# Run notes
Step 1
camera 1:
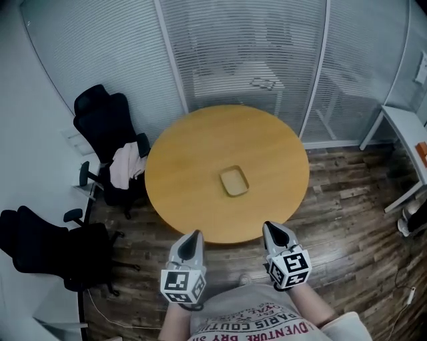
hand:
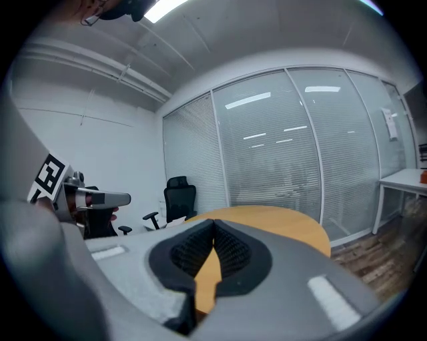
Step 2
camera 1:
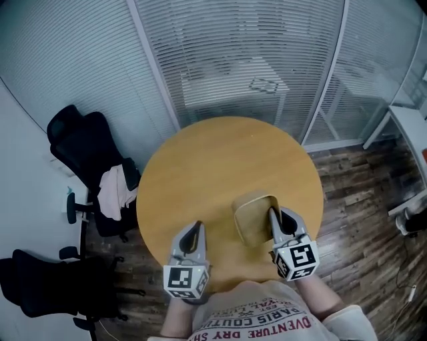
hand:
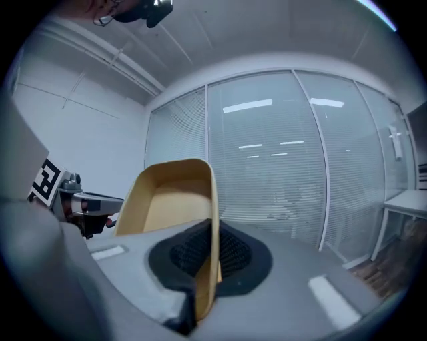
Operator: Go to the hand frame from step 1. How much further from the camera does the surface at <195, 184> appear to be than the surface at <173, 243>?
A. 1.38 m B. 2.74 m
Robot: A
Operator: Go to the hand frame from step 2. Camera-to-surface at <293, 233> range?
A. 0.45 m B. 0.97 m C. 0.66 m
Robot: C
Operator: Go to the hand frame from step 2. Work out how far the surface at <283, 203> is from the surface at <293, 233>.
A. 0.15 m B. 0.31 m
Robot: B
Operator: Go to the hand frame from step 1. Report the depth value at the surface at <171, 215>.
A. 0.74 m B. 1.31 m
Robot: B
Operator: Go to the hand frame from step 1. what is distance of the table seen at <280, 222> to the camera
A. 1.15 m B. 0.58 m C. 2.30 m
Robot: B
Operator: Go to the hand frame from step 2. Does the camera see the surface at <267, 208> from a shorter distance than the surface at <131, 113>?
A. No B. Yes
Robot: B
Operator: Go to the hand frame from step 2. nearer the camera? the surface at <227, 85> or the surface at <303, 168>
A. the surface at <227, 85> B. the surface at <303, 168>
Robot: B
